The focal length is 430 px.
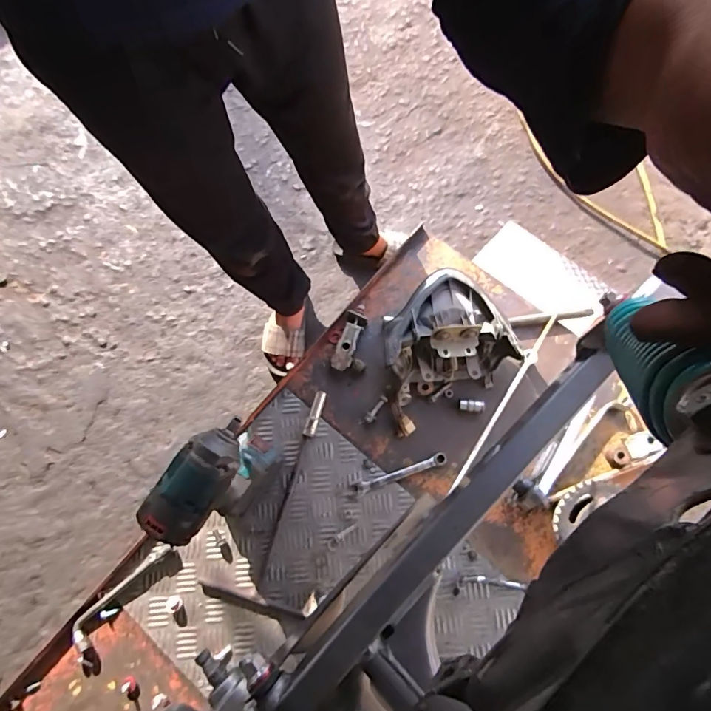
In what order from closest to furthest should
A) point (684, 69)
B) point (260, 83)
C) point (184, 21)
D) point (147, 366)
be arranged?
point (684, 69) < point (184, 21) < point (260, 83) < point (147, 366)

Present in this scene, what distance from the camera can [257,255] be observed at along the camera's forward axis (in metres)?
0.86

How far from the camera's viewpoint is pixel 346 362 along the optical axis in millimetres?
713

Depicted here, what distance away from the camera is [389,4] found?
1.50 meters

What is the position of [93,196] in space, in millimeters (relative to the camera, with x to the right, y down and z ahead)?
(-811, -491, 1322)

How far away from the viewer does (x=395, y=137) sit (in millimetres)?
1348

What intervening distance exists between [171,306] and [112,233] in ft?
1.08

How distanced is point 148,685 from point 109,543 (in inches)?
22.78

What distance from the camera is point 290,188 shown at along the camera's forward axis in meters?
1.32

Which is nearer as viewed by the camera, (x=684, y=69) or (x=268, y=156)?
(x=684, y=69)

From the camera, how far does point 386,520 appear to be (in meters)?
0.66

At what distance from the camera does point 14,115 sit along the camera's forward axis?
4.641 feet

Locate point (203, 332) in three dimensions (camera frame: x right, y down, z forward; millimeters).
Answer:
(-423, -65, 1190)

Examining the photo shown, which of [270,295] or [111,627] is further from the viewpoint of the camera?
[270,295]

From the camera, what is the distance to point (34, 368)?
1.16m

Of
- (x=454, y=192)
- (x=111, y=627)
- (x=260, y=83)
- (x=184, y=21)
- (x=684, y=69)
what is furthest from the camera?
(x=454, y=192)

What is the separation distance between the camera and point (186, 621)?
0.63 meters

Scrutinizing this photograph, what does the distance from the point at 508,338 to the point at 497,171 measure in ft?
2.94

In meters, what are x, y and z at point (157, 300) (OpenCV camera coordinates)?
(-0.545, -0.151, 1.174)

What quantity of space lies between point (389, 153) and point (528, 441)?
1198 millimetres

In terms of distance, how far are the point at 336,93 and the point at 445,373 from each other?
0.47 meters

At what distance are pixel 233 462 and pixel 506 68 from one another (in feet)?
1.35
